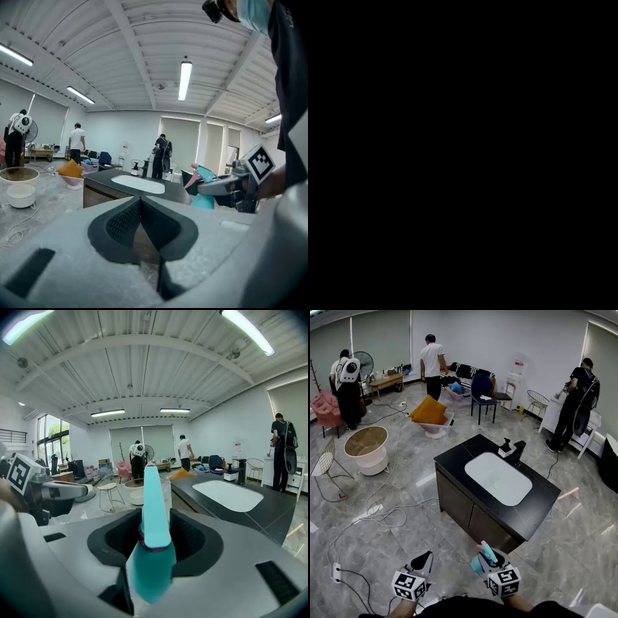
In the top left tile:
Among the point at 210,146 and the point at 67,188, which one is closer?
the point at 67,188

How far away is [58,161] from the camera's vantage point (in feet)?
8.910

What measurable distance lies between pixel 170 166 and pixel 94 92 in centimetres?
368.5

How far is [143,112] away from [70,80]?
3.043 m

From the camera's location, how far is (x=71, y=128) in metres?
3.399

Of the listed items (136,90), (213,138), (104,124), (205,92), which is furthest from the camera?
(104,124)

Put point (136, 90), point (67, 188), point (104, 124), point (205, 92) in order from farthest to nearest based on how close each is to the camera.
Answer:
point (104, 124), point (136, 90), point (205, 92), point (67, 188)

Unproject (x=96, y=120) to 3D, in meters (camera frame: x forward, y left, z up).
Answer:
(3.973, 2.945, 1.764)

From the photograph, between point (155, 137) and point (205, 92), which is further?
point (155, 137)

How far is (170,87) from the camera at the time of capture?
2305 millimetres

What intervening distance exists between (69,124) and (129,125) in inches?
122.94

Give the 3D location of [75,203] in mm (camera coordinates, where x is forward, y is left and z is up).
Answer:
(1073, 1298, -863)

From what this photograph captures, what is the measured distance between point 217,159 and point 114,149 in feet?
14.244

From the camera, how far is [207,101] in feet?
8.541

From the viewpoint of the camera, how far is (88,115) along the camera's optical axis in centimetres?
405.9

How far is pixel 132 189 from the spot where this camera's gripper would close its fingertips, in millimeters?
551

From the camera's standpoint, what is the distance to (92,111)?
4025 millimetres

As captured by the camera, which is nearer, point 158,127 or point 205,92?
point 205,92

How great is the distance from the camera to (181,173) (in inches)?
121.23

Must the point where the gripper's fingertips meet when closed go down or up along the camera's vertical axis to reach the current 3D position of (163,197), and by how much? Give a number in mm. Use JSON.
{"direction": "down", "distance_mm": 236}

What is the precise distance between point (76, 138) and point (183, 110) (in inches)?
152.54

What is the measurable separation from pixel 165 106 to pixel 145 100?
80.7 cm

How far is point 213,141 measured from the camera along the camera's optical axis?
342.4 centimetres

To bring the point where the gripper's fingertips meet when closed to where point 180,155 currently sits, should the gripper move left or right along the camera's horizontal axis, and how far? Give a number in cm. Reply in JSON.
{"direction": "right", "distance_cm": 103.6}

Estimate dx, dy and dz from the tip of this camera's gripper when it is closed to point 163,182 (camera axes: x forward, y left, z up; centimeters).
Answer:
(82.1, -11.0, -24.6)

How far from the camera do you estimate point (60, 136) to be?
2.955 m

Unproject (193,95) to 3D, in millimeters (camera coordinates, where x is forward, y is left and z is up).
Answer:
(2506, -1282, 1794)
